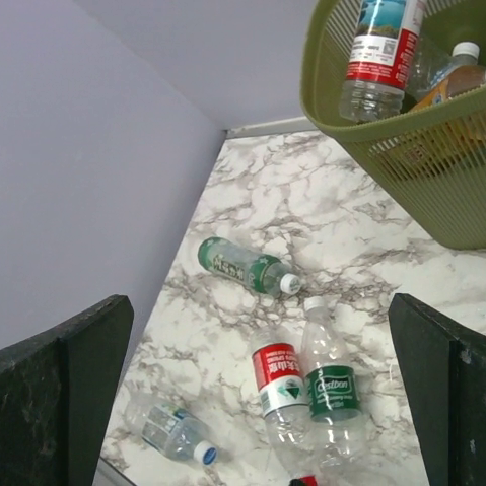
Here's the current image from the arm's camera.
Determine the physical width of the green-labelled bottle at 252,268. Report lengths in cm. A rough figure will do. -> I'd estimate 6 centimeters.
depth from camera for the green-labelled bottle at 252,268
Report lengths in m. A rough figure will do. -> That's 0.70 meters.
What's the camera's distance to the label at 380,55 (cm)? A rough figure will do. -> Close to 42 centimeters.
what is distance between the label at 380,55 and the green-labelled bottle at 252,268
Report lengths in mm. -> I get 381 millimeters.
